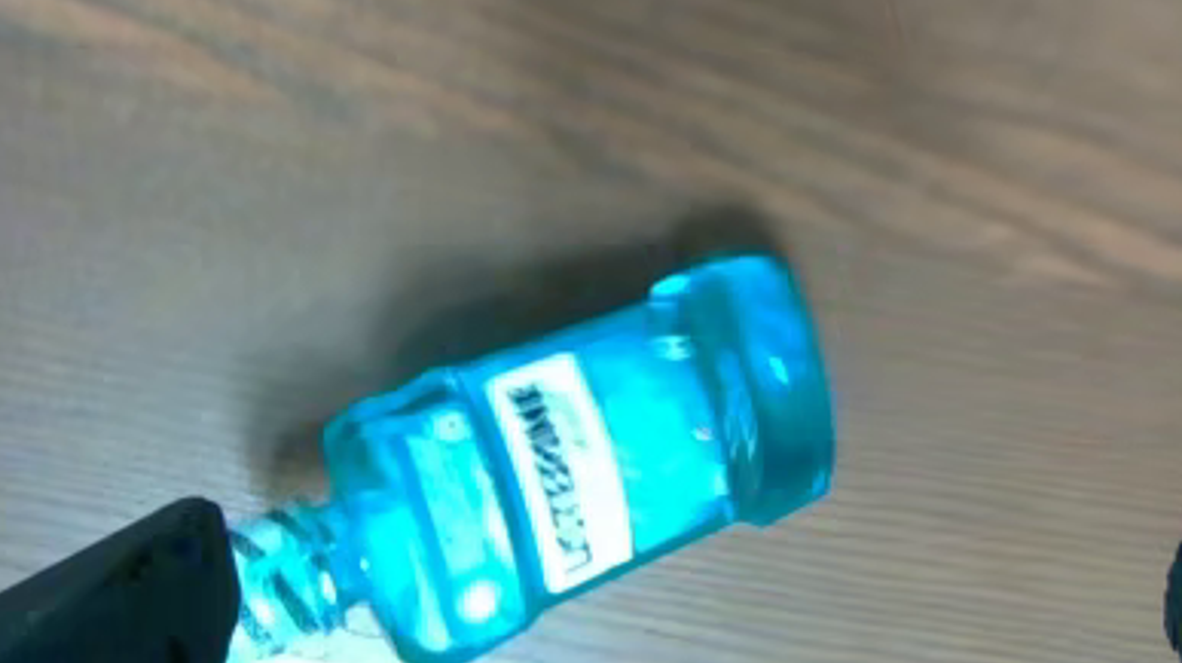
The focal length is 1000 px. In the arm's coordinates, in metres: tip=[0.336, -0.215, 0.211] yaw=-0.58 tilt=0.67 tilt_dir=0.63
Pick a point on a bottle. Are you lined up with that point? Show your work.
Bottle: pixel (575, 465)
Going straight down, the gripper lands at: (513, 440)
Offset right in the picture ≈ 0.017 m
Offset up in the picture ≈ -0.007 m
Picture right, in the arm's axes = (cos(yaw), sin(yaw)) = (cos(-0.58), sin(-0.58)) = (0.836, -0.548)
Picture up, in the arm's axes = (-sin(yaw), cos(yaw)) = (0.548, 0.836)
Move = offset right · picture right + offset up · picture up = 0.017 · (0.836, -0.548) + (-0.007) · (0.548, 0.836) = (0.010, -0.015) m
New position = tip + move = (0.336, -0.215) + (0.010, -0.015) = (0.346, -0.230) m
Distance to move = √(0.010² + (-0.015)²) = 0.018 m
Lined up (within 0.02 m)? 0.018 < 0.02, so yes
